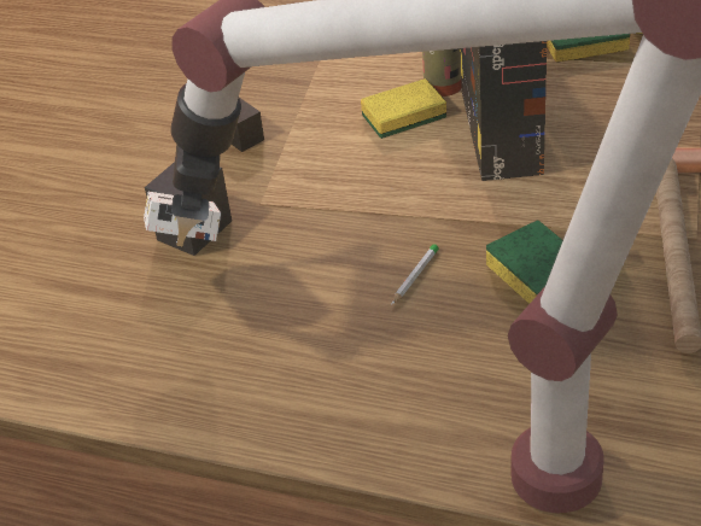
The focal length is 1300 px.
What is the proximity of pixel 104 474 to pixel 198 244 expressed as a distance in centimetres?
72.0

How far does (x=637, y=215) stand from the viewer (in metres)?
0.874

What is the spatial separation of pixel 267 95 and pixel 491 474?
644mm

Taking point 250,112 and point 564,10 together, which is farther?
point 250,112

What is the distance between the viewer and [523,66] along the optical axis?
1342 mm

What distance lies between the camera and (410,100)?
4.996 ft

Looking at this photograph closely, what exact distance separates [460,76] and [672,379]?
0.513 metres

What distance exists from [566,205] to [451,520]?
0.419 meters

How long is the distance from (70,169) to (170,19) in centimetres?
32.8

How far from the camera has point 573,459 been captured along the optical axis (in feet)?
3.540

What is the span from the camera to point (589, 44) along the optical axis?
158.8 cm

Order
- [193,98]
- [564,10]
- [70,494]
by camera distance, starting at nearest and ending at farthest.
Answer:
[564,10]
[193,98]
[70,494]

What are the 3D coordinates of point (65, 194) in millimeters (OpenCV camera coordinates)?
(-324, -78, 1484)

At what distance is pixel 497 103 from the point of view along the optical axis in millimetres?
1370

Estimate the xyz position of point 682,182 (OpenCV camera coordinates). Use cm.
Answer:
(35.8, -8.7, 141.0)

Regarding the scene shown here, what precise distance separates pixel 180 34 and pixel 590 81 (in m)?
0.666

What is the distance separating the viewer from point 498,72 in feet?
4.414

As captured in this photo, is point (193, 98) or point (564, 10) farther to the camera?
point (193, 98)

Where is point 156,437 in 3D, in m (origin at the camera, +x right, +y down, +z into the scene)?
(-0.179, 0.161, 1.202)

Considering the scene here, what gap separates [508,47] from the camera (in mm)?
1326

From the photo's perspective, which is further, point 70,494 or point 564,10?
point 70,494

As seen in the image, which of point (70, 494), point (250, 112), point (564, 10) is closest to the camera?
point (564, 10)

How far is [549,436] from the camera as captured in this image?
3.476 ft
